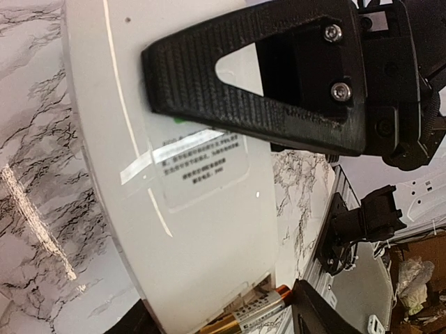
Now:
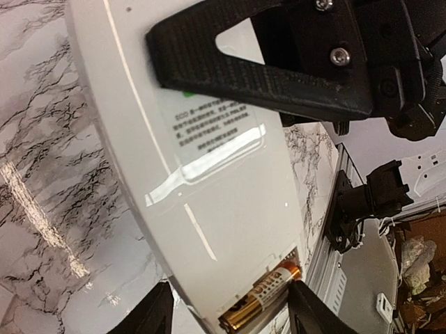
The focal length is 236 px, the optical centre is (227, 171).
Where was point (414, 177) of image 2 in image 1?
[408, 203]
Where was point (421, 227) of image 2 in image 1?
[419, 248]
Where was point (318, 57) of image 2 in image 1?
moved
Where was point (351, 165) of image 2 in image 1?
[348, 187]
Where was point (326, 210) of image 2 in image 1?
[319, 233]
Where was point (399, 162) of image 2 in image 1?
[393, 187]
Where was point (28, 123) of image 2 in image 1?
[30, 140]
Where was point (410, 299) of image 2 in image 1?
[406, 319]
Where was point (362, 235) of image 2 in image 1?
[355, 257]
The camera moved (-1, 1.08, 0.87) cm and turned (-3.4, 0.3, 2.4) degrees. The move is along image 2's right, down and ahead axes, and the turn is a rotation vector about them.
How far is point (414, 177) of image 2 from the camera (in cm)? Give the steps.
Same point in image 1: (408, 203)
Lens distortion: too large to triangulate
Depth ≈ 30.0 cm
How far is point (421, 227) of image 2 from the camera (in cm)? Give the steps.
Same point in image 1: (419, 248)
Lens distortion: too large to triangulate
Depth ≈ 164.3 cm
